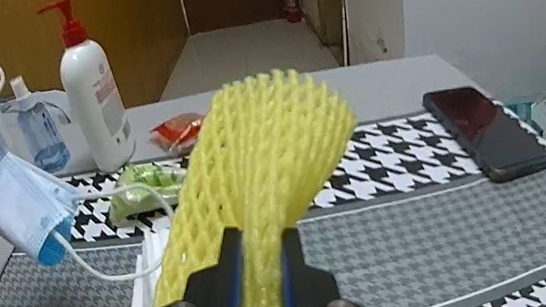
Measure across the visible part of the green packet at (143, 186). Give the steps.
Actual size ≈ 4.3 cm
Edges: (137, 165), (151, 210)
Apparent size = √((151 - 137)² + (210 - 165)²) = 47 px
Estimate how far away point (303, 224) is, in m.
0.295
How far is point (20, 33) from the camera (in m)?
1.281
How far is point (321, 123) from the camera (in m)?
0.141
